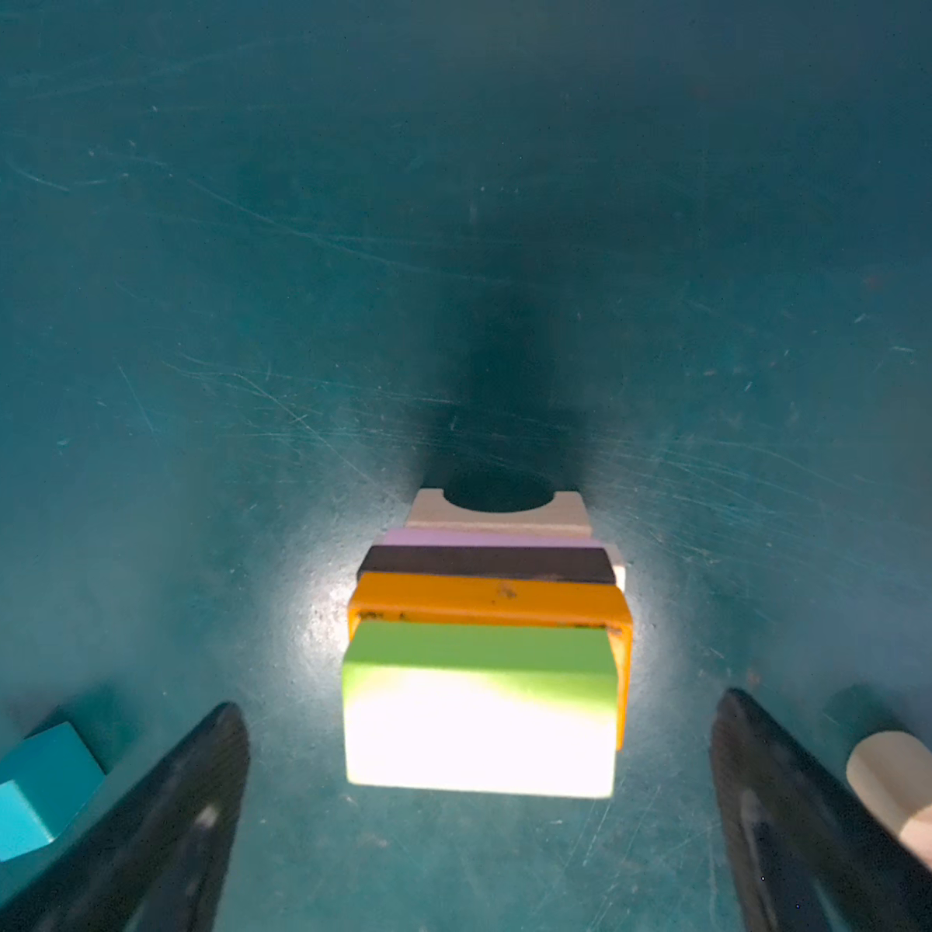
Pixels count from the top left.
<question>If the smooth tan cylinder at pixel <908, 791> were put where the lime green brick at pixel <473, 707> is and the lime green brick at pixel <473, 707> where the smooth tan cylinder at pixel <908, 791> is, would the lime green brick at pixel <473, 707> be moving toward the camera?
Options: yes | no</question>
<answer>no</answer>
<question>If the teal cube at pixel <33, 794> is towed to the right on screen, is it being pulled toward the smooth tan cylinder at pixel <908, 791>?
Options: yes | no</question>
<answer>yes</answer>
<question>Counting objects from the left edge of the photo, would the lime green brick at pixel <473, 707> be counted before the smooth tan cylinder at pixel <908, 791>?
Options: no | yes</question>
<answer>yes</answer>
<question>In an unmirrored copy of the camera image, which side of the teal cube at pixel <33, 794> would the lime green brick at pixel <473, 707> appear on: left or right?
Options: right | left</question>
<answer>right</answer>
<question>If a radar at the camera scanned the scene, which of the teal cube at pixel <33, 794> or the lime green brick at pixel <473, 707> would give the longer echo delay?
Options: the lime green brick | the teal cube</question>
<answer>the teal cube</answer>
